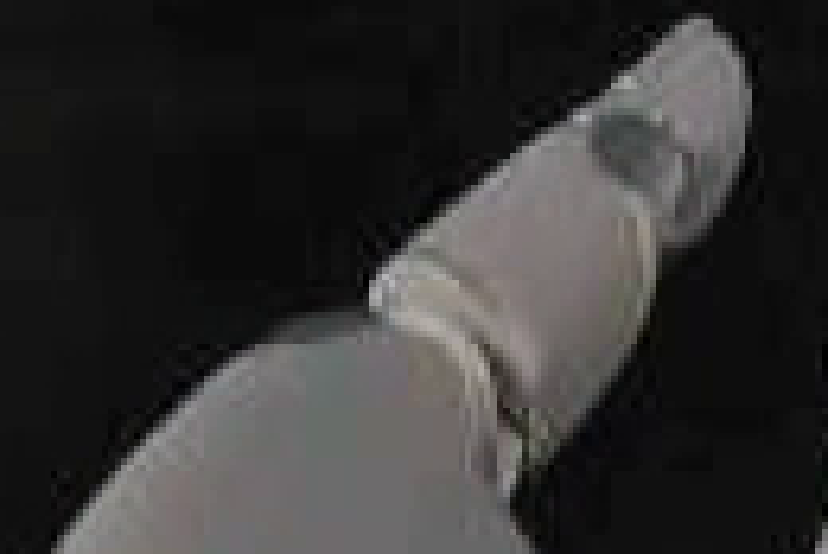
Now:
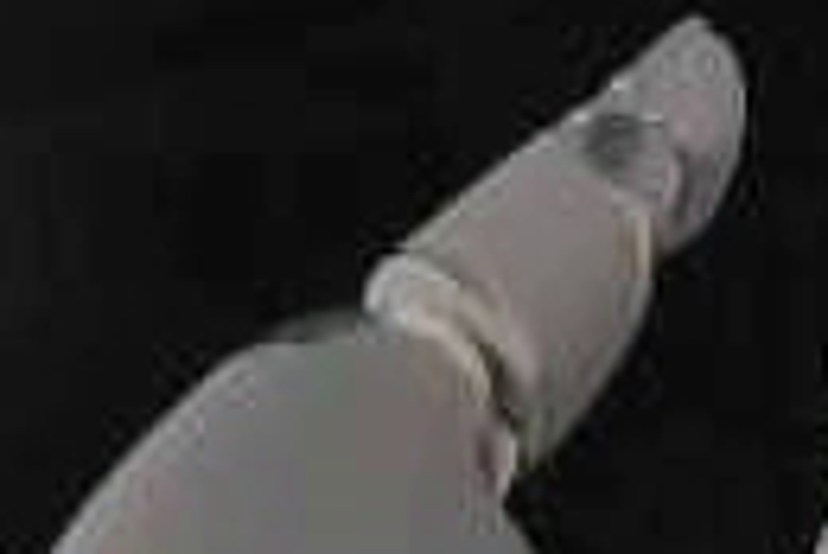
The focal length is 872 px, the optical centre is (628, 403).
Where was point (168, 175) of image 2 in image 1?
[173, 151]
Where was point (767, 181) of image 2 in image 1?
[769, 183]
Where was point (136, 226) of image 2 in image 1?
[140, 199]
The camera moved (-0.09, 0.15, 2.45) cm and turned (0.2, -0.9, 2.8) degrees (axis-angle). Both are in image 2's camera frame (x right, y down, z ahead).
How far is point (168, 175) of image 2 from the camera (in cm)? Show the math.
Same point in image 1: (173, 151)
Lens distortion: too large to triangulate
Estimated depth ≈ 79.1 cm
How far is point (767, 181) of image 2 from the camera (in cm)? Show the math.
Same point in image 1: (769, 183)
Lens distortion: too large to triangulate
Estimated depth ≈ 65.8 cm
